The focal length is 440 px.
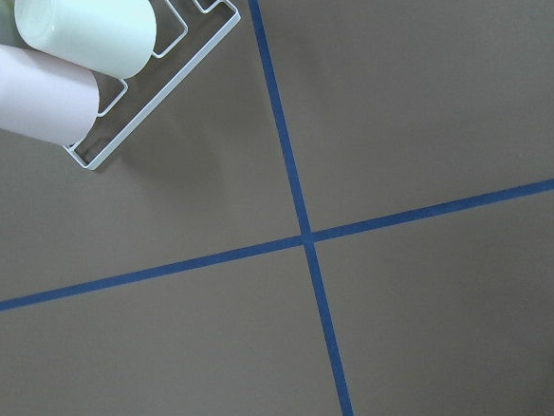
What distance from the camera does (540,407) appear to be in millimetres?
389

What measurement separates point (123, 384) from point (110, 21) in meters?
0.338

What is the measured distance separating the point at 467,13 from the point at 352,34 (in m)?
0.110

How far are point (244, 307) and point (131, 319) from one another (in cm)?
11.7

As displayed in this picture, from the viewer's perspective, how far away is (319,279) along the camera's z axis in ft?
1.386

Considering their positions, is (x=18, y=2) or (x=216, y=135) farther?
(x=216, y=135)

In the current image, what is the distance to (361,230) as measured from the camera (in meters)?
0.421

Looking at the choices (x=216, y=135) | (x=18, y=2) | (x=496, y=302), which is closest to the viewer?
(x=18, y=2)

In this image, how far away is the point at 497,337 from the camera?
0.398 m

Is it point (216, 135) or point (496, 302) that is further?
point (216, 135)

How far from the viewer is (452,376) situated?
1.313ft

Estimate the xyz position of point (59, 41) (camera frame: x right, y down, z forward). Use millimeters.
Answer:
(-160, -123, 322)

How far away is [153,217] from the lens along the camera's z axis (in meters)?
0.450

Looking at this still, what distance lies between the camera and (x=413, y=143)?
42.2cm

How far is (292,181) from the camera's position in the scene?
433 mm

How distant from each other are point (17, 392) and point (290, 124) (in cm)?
39.6

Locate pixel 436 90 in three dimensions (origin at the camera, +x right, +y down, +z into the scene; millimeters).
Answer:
(152, -112, 423)

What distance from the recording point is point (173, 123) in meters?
0.455

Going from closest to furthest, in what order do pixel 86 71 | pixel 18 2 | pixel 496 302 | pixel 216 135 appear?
pixel 18 2 < pixel 86 71 < pixel 496 302 < pixel 216 135

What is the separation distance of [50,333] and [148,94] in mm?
269

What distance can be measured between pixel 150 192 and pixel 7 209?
0.164m

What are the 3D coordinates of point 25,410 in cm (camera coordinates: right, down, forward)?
(-26.1, 21.0, 45.2)

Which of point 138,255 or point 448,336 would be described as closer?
point 448,336
